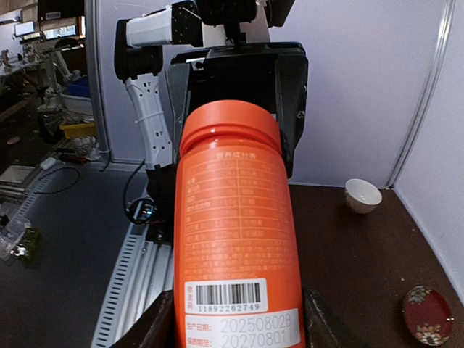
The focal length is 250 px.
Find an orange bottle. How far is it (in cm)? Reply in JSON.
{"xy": [237, 283], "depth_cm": 7.5}
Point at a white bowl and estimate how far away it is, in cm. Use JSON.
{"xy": [367, 197], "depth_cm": 65.5}
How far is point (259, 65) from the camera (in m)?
0.159
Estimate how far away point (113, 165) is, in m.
0.719
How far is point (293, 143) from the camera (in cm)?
12.7
